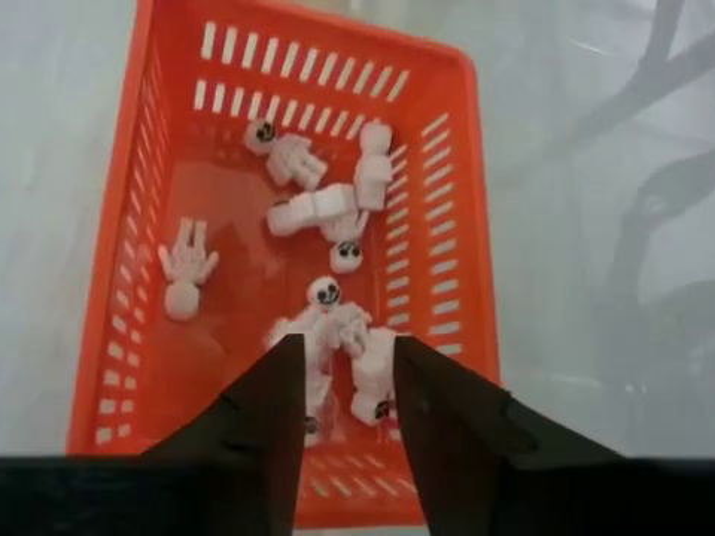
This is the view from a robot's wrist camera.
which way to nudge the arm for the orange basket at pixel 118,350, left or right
Left.
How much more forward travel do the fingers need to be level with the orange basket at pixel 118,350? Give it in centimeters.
2.0 centimeters.
